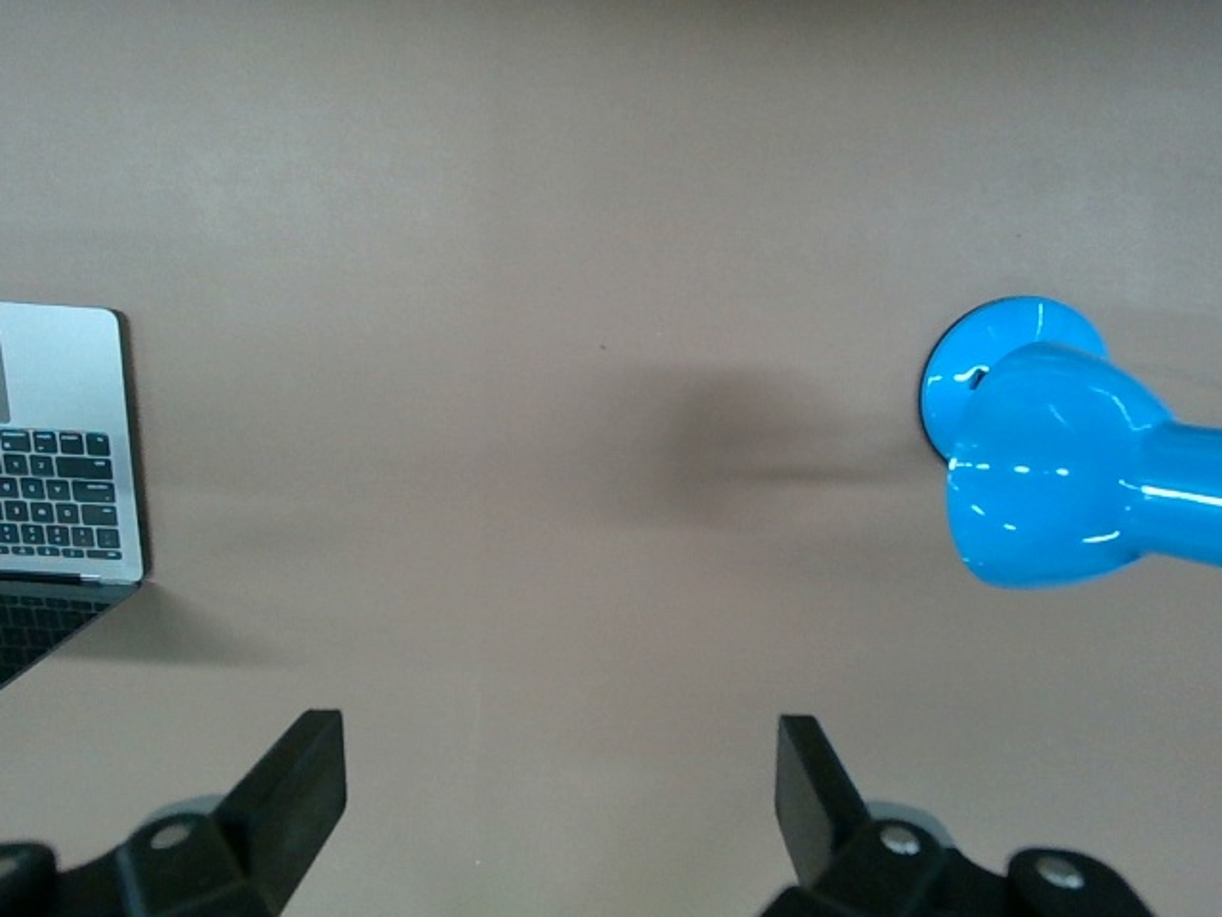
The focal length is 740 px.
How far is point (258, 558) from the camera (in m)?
0.579
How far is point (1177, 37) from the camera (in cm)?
50.2
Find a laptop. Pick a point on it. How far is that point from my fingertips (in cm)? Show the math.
Where the fingertips would meet: at (567, 730), depth ~ 16.4 cm
Laptop: at (69, 507), depth ~ 55.9 cm
Ahead = object depth - fingertip depth = 55.9 - 16.4 = 39.5 cm
Right of the fingertips ~ -40.7 cm
Down from the fingertips ~ -2.5 cm
Total distance = sqrt(ahead**2 + right**2 + down**2) = sqrt(39.5**2 + (-40.7)**2 + (-2.5)**2) = 56.8 cm
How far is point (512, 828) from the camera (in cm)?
64.2
